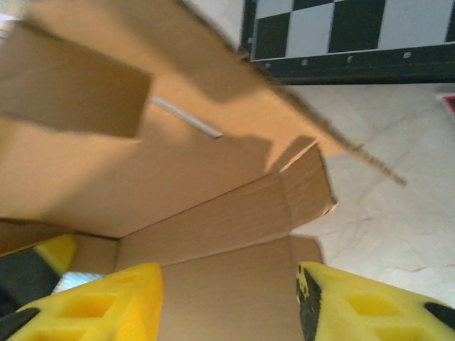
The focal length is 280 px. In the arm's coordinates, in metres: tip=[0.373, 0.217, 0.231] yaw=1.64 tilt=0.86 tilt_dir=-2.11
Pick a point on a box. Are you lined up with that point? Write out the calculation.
Box: pixel (119, 89)
Spot straight below the gripper: (312, 242)
Offset right in the picture ≈ -0.027 m
Offset up in the picture ≈ 0.064 m
Picture right, in the arm's axes = (cos(yaw), sin(yaw)) = (cos(1.64), sin(1.64)) = (-0.069, 0.998)
Picture up, in the arm's axes = (-sin(yaw), cos(yaw)) = (-0.998, -0.069)
Move = offset right × picture right + offset up × picture up = -0.027 × (-0.069, 0.998) + 0.064 × (-0.998, -0.069) = (-0.062, -0.031) m
Target = tip + move = (0.373, 0.217) + (-0.062, -0.031) = (0.311, 0.186) m
Distance to move = √((-0.062)² + (-0.031)²) = 0.069 m
Lined up (within 0.02 m)? 0.069 ≥ 0.02, so no
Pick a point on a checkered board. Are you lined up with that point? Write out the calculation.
Checkered board: pixel (308, 42)
Spot straight below the gripper: (312, 242)
Offset right in the picture ≈ -0.052 m
Offset up in the picture ≈ 0.147 m
Picture right, in the arm's axes = (cos(yaw), sin(yaw)) = (cos(1.64), sin(1.64)) = (-0.069, 0.998)
Picture up, in the arm's axes = (-sin(yaw), cos(yaw)) = (-0.998, -0.069)
Move = offset right × picture right + offset up × picture up = -0.052 × (-0.069, 0.998) + 0.147 × (-0.998, -0.069) = (-0.143, -0.062) m
Target = tip + move = (0.373, 0.217) + (-0.143, -0.062) = (0.230, 0.155) m
Distance to move = √((-0.143)² + (-0.062)²) = 0.156 m
Lined up (within 0.02 m)? 0.156 ≥ 0.02, so no
